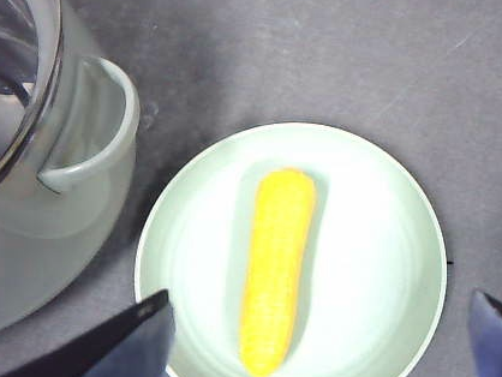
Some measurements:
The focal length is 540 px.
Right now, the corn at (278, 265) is 20.7 centimetres from the gripper tips.
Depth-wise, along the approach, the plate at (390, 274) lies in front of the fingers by 21.3 centimetres.
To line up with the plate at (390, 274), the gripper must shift right.
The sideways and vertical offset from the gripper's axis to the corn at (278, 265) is 2.7 centimetres left and 8.9 centimetres down.
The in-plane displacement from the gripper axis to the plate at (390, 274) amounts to 4.8 centimetres right and 11.1 centimetres down.
